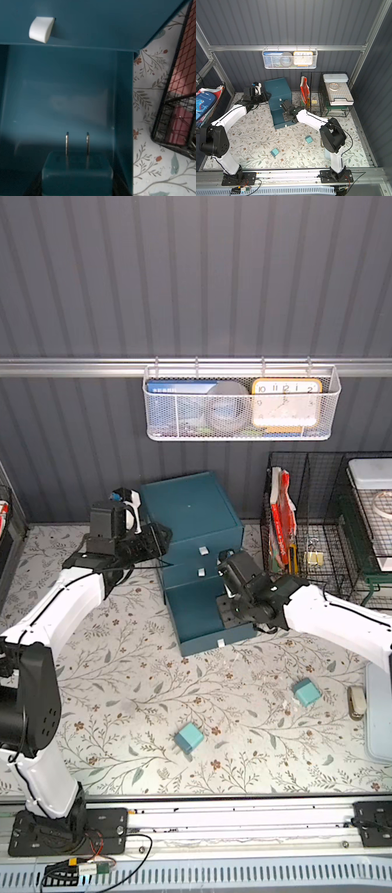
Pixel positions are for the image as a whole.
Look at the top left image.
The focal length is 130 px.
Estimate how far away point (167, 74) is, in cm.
21.7
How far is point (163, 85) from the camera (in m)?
0.214
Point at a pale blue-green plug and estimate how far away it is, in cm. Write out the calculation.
Position in the image: (75, 192)
Opposite edges: (41, 176), (112, 177)
Apparent size = sqrt((112 - 41)^2 + (177 - 176)^2) = 71 px
True size ≈ 3.9 cm
Distance from the camera = focal length * true size / apparent size = 130 * 3.9 / 71 = 7.1 cm
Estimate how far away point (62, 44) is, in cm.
13.4
